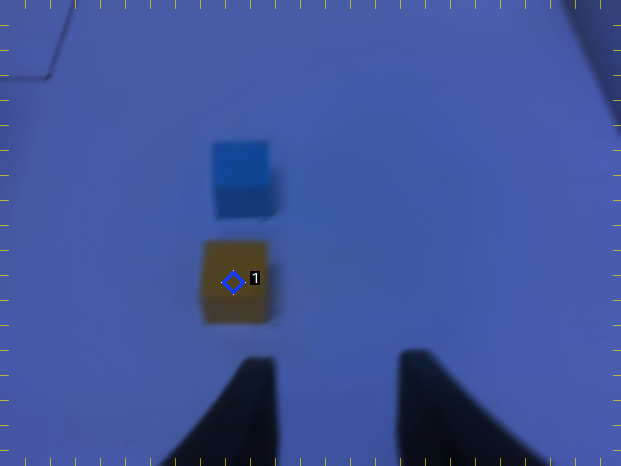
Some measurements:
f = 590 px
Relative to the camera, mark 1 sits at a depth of 361 mm.
